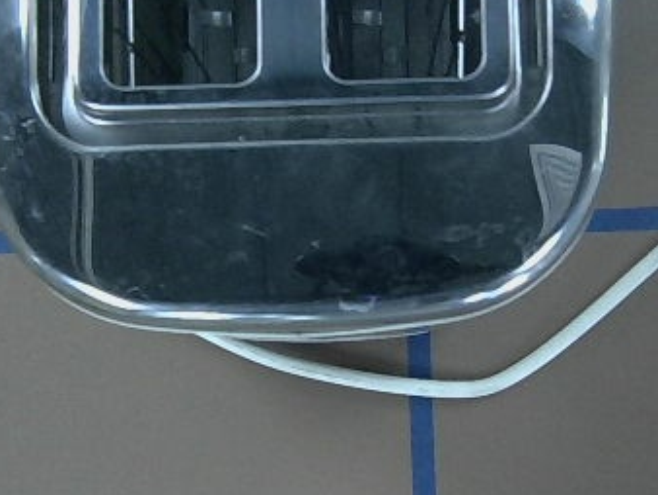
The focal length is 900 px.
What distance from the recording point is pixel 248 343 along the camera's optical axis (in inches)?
14.99

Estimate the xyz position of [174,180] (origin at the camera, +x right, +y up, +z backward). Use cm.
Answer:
(-3.6, 1.5, -21.3)

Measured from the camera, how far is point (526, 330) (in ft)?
1.261

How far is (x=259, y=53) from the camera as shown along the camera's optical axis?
21.6cm

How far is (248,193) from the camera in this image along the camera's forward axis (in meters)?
0.212

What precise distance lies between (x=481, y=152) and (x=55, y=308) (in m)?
0.247

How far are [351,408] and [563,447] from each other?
92 mm

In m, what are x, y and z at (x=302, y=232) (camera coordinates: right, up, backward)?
(-0.006, 0.003, -0.210)

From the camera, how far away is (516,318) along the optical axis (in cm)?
38.5

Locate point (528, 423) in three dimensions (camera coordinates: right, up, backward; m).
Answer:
(0.085, -0.075, -0.381)

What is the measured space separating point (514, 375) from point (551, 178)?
18.4 cm

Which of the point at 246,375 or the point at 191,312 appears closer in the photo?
the point at 191,312

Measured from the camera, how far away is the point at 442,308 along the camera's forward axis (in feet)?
0.691

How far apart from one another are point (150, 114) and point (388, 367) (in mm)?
200

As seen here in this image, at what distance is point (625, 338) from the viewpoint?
0.383 m

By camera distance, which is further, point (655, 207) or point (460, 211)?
point (655, 207)

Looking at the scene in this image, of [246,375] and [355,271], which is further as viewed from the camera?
[246,375]

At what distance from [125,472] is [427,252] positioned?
0.230 metres

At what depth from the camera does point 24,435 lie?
1.284 ft

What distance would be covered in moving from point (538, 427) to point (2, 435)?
232 mm

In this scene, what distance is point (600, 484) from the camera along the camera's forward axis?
0.376 meters
